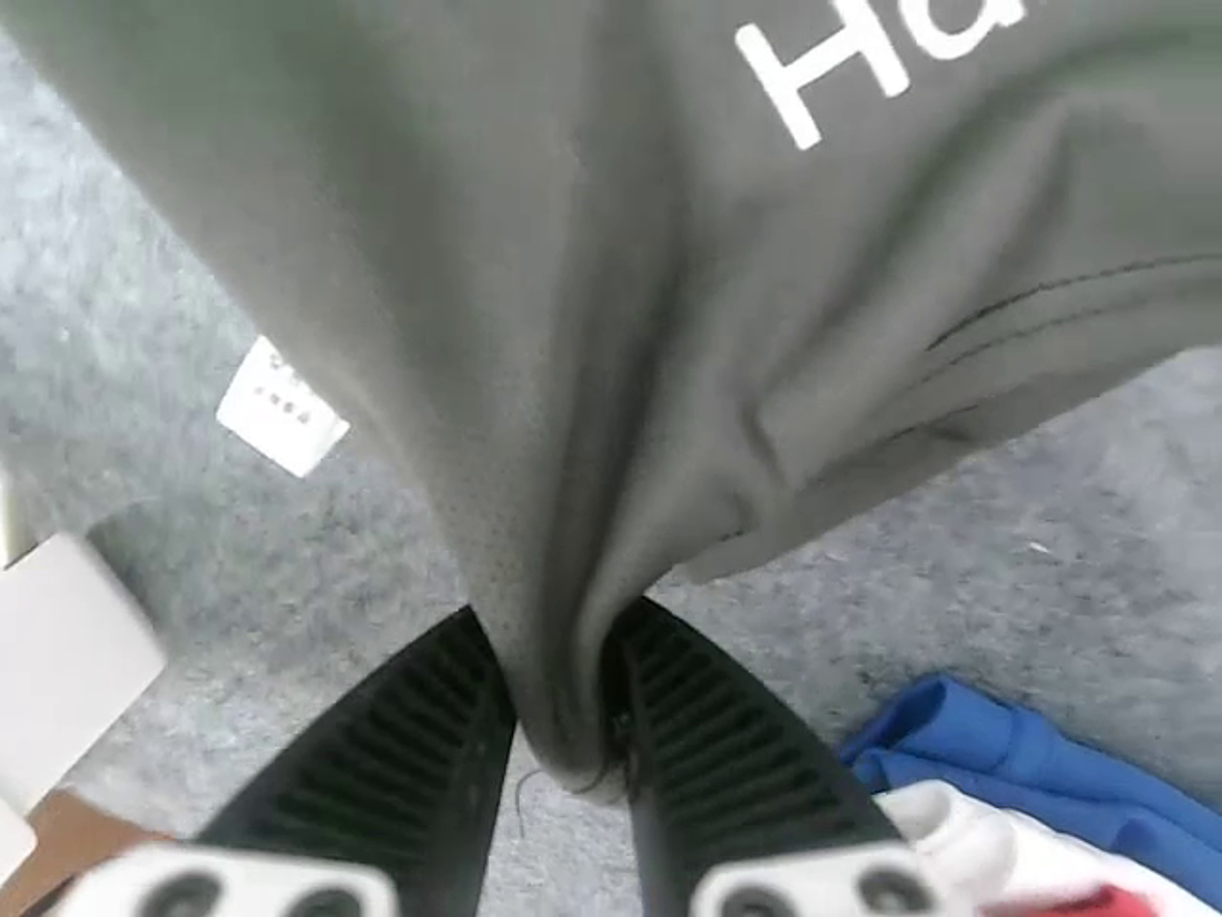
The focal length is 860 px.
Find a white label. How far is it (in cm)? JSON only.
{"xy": [281, 407], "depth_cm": 18.9}
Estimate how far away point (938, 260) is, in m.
0.128
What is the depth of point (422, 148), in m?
0.134
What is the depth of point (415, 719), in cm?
9.8
